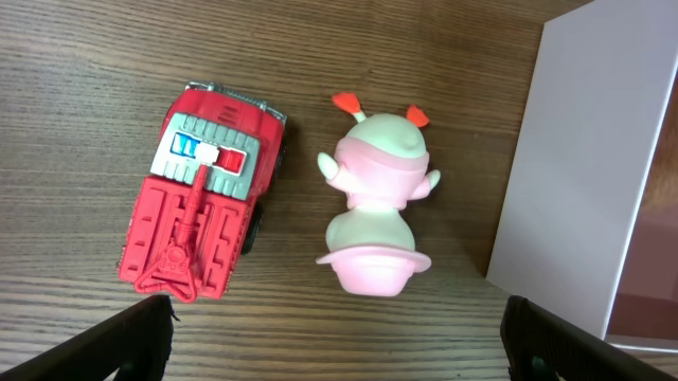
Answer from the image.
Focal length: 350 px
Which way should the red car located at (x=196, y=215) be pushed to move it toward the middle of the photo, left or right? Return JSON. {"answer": "right"}
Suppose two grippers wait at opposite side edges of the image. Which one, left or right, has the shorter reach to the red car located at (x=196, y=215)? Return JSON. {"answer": "left"}
